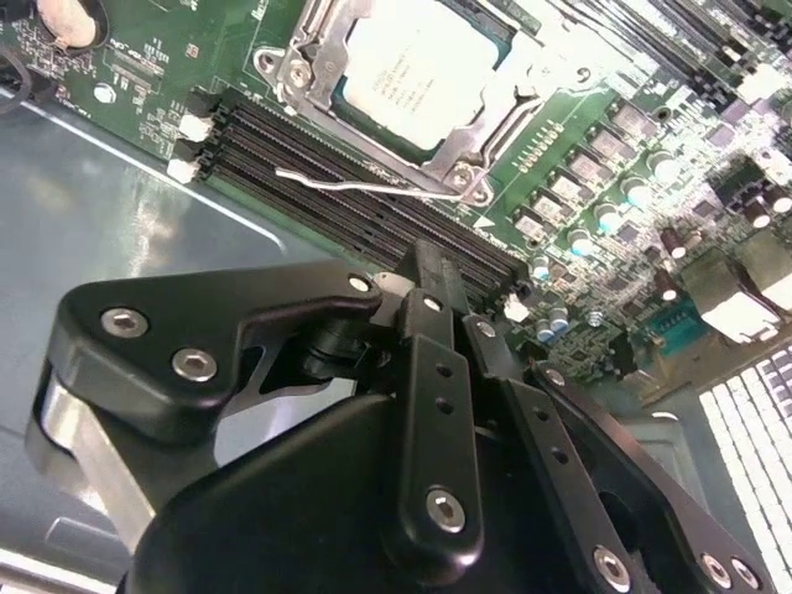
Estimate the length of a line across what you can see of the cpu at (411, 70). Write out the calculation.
True size ≈ 4.8 cm
Edge pixels: (356, 27), (471, 117)
Size in pixels = √((471 - 356)² + (117 - 27)²) = 146 px
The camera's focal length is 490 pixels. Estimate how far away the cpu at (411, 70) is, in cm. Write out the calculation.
Depth = focal length × true size / size in pixels = 490 × 4.8 / 146 = 16.1 cm
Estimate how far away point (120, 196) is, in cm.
19.0
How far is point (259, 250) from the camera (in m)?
0.210
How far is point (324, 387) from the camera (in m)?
0.114
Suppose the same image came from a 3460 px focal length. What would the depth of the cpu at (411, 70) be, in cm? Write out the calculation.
Depth = focal length × true size / size in pixels = 3460 × 4.8 / 146 = 113.8 cm
